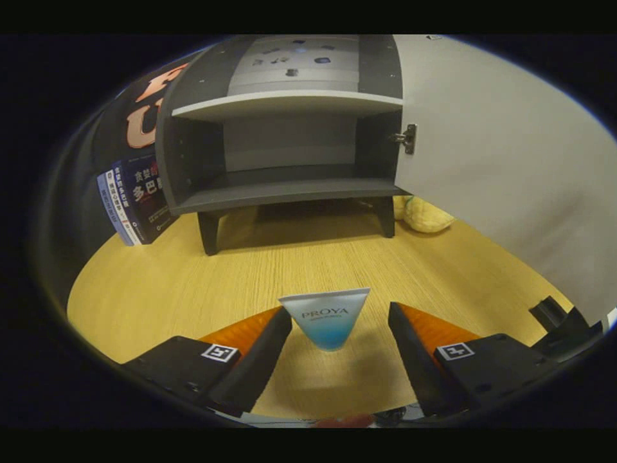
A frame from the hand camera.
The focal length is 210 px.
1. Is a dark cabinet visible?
yes
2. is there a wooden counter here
yes
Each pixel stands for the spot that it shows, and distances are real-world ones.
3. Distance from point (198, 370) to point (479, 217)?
Just about 269 mm.
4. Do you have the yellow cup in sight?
no
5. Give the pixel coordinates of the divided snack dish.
I don't see any divided snack dish in this image.
